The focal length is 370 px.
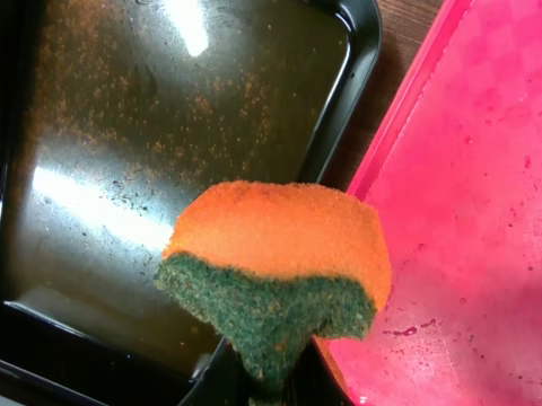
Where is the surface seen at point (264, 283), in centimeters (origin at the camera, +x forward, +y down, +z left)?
(6.7, 1.5, 0.1)

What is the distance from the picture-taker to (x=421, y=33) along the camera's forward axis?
17.9 cm

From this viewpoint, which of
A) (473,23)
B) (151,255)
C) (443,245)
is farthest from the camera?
(151,255)

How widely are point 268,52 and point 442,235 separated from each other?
0.454 ft

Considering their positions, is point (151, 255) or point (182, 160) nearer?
point (182, 160)

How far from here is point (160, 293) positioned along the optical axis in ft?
0.80

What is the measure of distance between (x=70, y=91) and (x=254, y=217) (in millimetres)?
190

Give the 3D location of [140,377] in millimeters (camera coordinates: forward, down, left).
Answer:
(261, 125, 93)

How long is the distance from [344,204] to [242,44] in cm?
14.1

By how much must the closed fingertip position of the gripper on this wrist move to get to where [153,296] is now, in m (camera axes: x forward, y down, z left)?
(0.150, 0.029, 0.078)

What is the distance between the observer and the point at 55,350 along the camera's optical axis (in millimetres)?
253

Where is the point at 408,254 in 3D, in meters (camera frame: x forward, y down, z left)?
(0.213, 0.030, -0.080)

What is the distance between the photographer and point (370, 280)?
0.243 ft

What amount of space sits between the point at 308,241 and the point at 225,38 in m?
0.15

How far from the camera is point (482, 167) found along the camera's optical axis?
7.59 inches

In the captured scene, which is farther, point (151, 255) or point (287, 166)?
point (151, 255)

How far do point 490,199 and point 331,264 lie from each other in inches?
6.58

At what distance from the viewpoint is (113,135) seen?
0.703 ft

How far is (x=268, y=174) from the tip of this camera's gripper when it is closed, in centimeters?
12.4

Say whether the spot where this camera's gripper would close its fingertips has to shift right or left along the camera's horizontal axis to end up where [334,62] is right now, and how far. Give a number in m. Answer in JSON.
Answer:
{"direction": "right", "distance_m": 0.034}

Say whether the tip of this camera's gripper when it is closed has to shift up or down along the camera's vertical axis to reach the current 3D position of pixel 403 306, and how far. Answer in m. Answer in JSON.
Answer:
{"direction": "down", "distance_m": 0.029}

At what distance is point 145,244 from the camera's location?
234 mm

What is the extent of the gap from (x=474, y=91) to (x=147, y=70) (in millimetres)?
171

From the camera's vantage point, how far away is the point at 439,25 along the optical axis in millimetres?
168

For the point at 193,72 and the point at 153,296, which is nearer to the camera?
the point at 193,72

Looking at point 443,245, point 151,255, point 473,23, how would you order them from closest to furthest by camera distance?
1. point 473,23
2. point 443,245
3. point 151,255

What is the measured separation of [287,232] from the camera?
70 mm
